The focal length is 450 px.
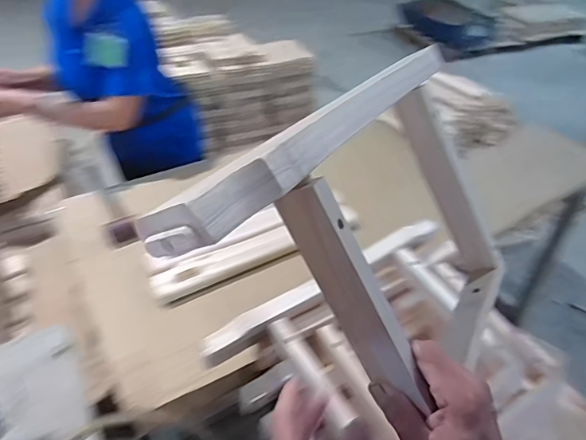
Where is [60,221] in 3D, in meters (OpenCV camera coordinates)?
(-0.550, 0.005, 1.083)

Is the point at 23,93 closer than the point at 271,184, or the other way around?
the point at 271,184

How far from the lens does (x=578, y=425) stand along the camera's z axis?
76.7 centimetres

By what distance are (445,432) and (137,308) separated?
2.251ft

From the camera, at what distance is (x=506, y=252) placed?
92.52 inches

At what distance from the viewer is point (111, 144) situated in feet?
4.850

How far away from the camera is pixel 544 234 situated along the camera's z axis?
7.010 feet

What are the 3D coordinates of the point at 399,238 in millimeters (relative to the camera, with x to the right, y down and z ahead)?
(215, 38, 893)

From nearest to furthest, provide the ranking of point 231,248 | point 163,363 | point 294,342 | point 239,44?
point 294,342, point 163,363, point 231,248, point 239,44

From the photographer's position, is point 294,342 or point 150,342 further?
point 150,342

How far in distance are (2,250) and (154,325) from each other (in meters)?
0.512

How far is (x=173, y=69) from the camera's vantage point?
222.3 cm

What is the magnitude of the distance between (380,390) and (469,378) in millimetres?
74

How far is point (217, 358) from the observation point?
0.714 meters

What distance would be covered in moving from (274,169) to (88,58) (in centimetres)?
104.0

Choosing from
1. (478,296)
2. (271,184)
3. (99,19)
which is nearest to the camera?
(271,184)

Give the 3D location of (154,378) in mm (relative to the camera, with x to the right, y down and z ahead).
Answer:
(-248, 284, 811)

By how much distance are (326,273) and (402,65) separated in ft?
0.855

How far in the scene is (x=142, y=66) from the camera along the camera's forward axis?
117.0cm

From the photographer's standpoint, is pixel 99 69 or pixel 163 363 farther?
pixel 99 69

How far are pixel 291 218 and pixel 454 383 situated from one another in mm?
186

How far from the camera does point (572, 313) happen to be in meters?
1.820

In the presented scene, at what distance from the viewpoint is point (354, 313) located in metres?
0.361
